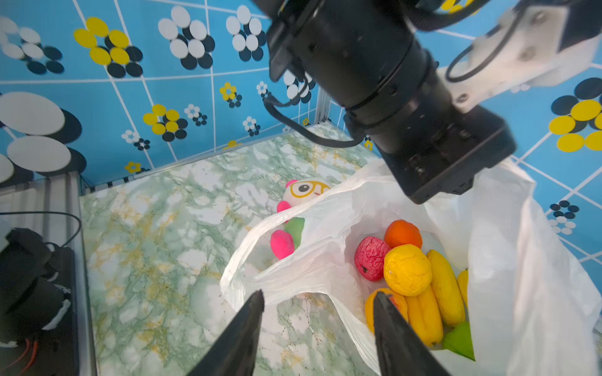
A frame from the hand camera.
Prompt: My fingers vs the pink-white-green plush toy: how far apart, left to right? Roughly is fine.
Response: Left: 2 centimetres.

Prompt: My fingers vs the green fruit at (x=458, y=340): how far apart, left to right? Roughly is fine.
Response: Right: 20 centimetres.

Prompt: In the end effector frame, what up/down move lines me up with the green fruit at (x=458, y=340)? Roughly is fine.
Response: Down: 23 centimetres.

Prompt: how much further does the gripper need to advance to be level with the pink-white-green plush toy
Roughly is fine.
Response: 31 centimetres.

